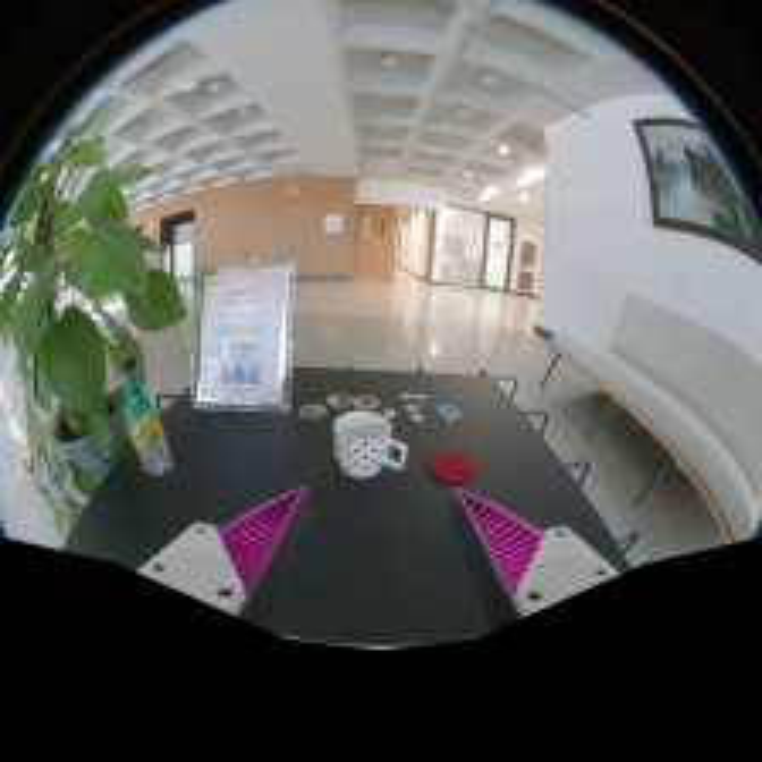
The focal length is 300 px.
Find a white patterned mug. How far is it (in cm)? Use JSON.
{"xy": [369, 443], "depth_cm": 43.2}
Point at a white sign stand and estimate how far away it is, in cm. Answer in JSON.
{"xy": [243, 341], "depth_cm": 60.7}
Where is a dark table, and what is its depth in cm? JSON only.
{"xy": [341, 545], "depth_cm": 34.1}
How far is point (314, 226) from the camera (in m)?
6.58
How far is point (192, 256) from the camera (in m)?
6.53
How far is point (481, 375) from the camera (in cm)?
90.9
